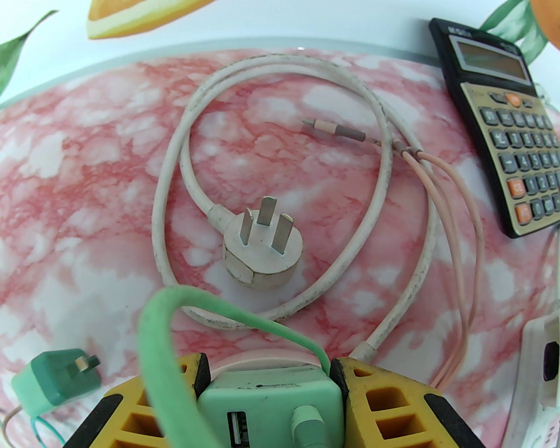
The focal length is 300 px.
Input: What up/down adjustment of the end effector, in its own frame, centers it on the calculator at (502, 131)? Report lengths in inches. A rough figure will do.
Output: You'd move 3 in up.
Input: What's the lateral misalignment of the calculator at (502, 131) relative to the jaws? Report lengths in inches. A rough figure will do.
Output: Looks like 7 in right.
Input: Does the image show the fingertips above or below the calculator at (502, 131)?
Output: In the image, the fingertips are below the calculator at (502, 131).
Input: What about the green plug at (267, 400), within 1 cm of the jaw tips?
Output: no
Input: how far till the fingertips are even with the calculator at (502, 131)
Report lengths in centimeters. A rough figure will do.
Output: 10 cm.
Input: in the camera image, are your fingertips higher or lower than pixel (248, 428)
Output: The fingertips are higher in the camera image.
